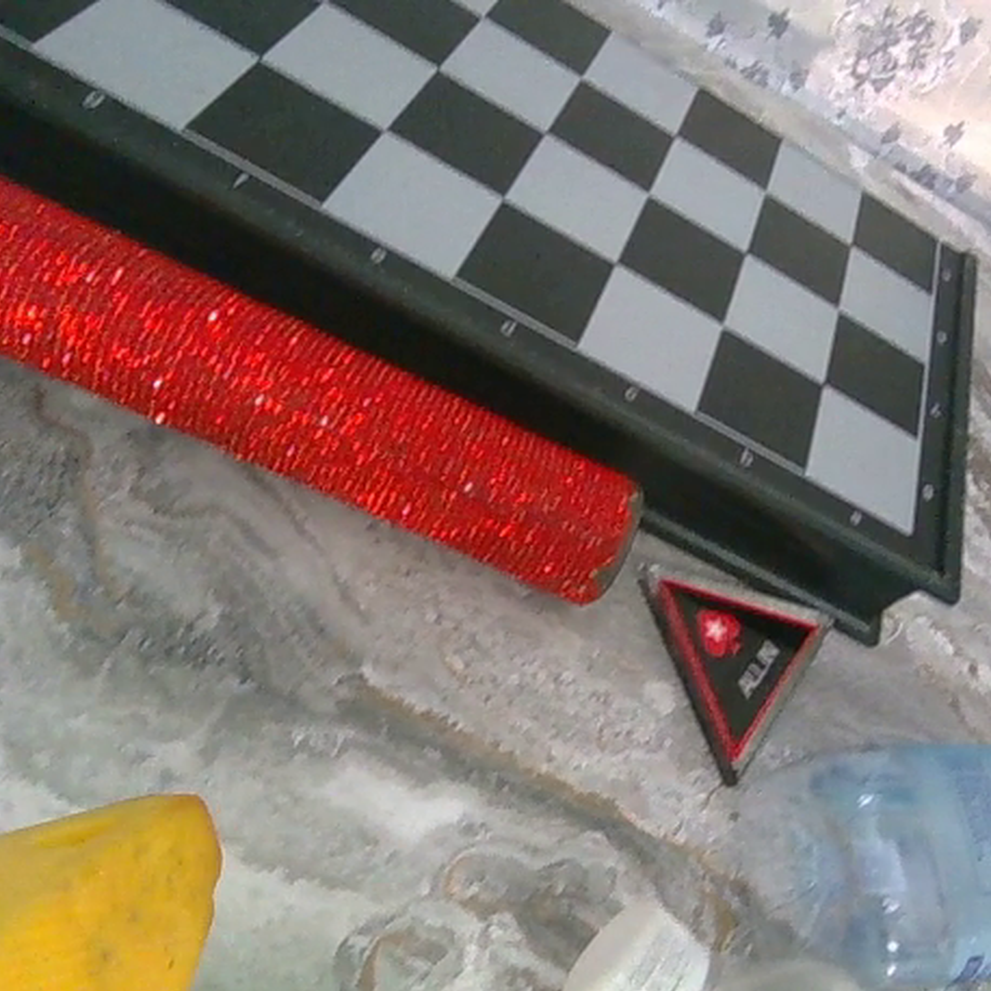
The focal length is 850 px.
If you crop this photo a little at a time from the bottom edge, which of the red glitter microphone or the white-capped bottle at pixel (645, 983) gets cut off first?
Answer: The white-capped bottle.
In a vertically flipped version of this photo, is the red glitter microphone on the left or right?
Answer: Left.
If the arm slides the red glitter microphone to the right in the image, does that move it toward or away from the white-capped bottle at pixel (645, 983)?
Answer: Toward.
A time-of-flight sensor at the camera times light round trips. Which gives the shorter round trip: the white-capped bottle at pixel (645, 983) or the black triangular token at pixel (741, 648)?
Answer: The white-capped bottle.
